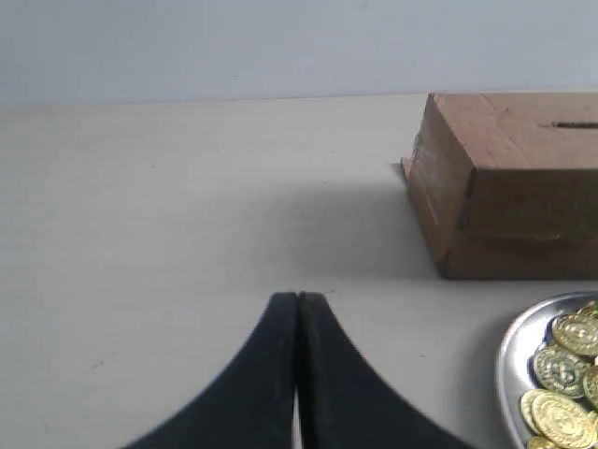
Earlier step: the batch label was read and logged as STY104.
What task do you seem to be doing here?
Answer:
Putting coins into a slotted box
Can you tell how much farther the camera is from the spot at 19,143 than from the spot at 444,412?
Answer:
0.293 m
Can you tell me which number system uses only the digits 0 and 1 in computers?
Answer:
Binary
Give me the depth of the box at 509,187.
Answer:
0.315 m
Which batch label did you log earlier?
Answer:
The batch label I logged earlier was STY104.
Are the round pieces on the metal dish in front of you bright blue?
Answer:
No, the round pieces on the dish are gold-coloured.
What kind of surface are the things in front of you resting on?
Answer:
They are resting on a plain, pale, flat surface.
